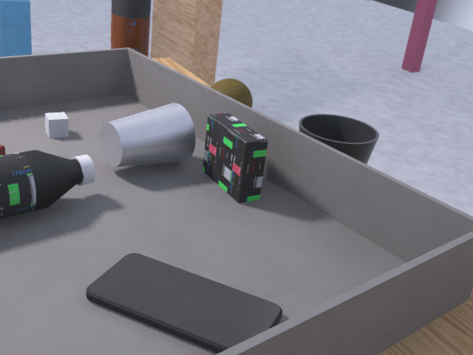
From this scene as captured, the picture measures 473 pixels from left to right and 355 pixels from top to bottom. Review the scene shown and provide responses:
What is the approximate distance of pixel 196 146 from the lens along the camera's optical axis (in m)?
0.777

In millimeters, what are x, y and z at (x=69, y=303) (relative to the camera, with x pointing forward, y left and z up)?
(466, 130, -98)

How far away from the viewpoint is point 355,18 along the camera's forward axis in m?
5.437

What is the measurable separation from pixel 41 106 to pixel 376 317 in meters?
0.591

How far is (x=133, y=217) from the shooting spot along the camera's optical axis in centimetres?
59.5

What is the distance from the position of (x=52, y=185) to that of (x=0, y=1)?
3.801 feet

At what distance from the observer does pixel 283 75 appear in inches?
135.17

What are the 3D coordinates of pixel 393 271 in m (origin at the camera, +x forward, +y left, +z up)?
(0.428, -0.112, -0.067)

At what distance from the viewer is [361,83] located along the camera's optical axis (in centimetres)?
348.2

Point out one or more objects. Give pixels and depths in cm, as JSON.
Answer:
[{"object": "phone", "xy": [182, 302], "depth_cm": 47.0}, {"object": "block", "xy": [56, 125], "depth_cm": 74.4}]

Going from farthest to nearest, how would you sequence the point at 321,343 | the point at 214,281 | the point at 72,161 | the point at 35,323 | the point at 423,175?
the point at 423,175, the point at 72,161, the point at 214,281, the point at 35,323, the point at 321,343

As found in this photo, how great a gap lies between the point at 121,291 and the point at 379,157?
2.115 metres

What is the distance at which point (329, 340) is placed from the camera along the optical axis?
0.397 meters

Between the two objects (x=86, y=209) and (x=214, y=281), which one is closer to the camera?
(x=214, y=281)

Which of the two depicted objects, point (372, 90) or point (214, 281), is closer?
point (214, 281)

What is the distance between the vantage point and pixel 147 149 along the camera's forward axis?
2.168 ft

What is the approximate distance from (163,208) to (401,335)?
269 mm

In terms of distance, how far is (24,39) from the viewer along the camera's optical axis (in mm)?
1605
